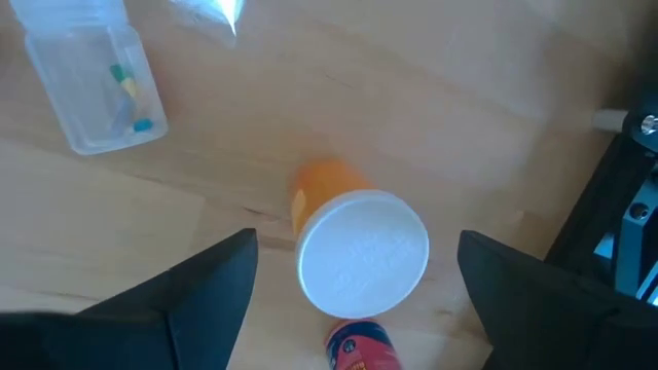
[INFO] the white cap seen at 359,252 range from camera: 104 millimetres
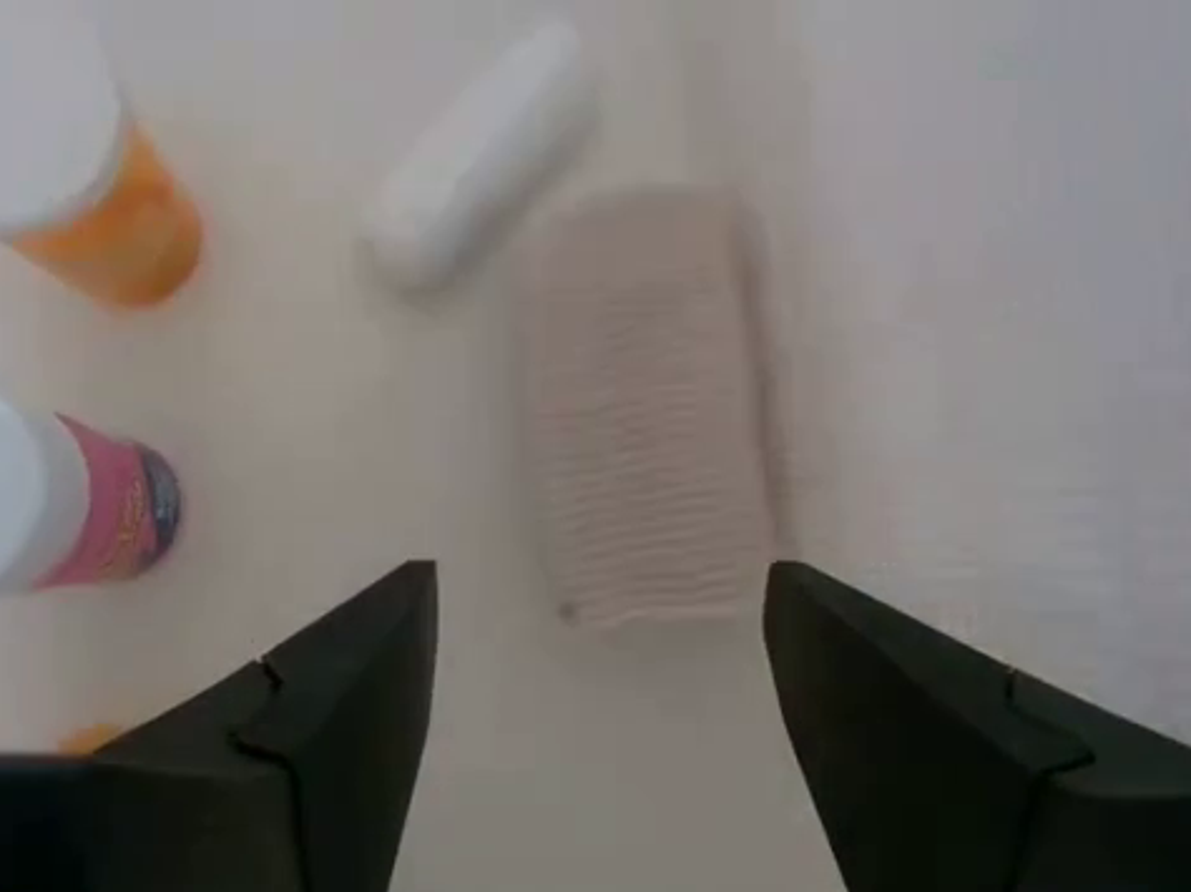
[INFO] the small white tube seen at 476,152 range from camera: 214 millimetres
